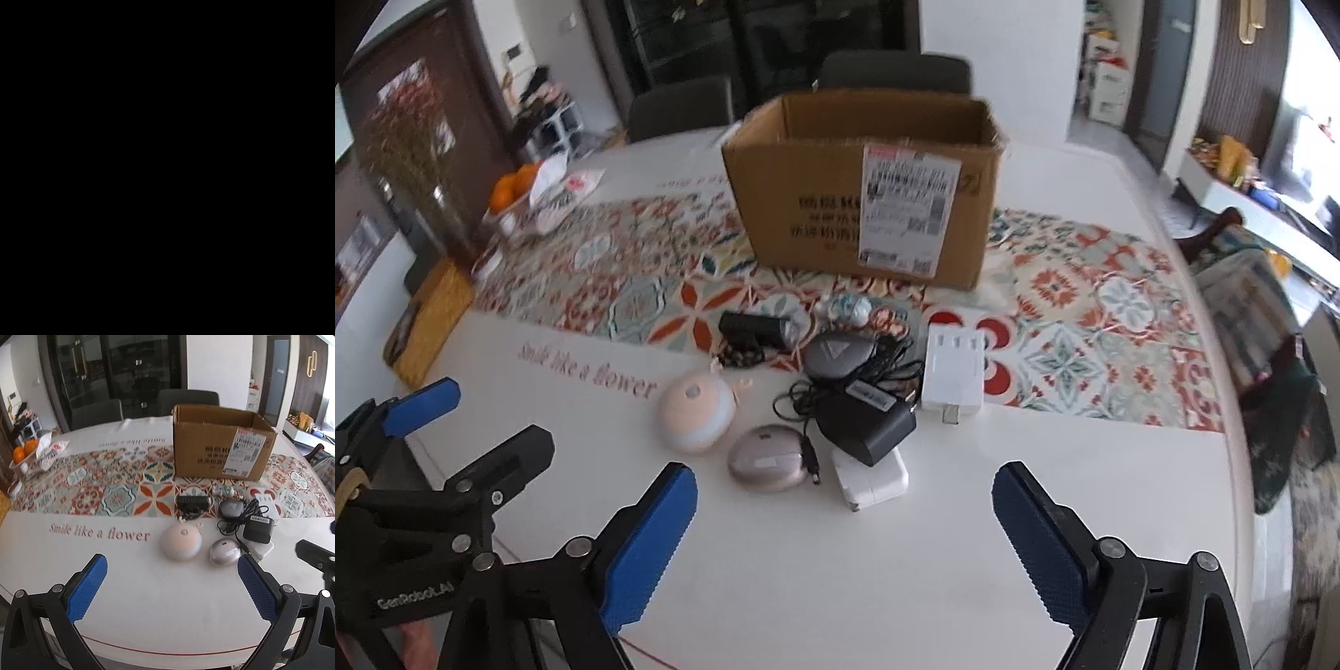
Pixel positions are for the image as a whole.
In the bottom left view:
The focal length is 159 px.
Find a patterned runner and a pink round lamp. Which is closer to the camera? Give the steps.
Patterned runner: at (112, 492), depth ≈ 38.8 cm
Pink round lamp: at (181, 544), depth ≈ 26.3 cm
Comparison: 26.3 < 38.8
Answer: pink round lamp
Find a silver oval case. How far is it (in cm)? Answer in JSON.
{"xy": [224, 552], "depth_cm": 25.2}
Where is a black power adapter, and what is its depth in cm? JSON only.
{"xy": [258, 531], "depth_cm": 24.5}
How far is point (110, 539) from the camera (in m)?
0.308
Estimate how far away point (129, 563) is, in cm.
27.7
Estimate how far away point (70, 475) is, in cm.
45.2
